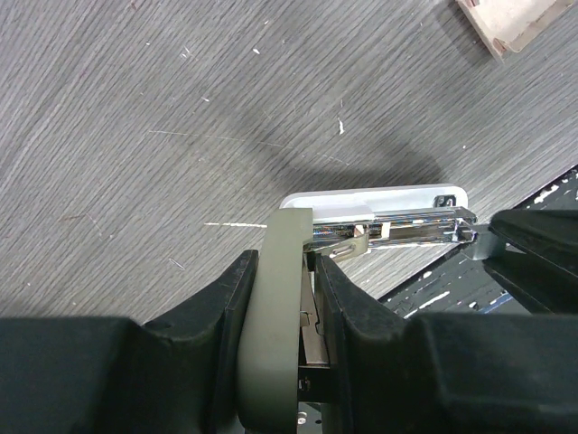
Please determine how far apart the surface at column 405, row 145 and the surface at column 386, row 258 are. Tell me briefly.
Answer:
approx 7.7 cm
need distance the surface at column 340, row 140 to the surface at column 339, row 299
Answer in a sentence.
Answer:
The distance is about 12.1 cm.
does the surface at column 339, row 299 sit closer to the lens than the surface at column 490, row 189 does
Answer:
yes
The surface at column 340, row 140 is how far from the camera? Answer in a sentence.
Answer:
I'd estimate 19.4 cm.
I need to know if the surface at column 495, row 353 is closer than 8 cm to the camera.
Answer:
yes
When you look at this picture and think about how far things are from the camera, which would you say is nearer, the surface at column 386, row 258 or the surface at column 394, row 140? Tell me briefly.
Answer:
Closer: the surface at column 394, row 140
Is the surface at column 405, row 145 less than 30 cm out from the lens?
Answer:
yes
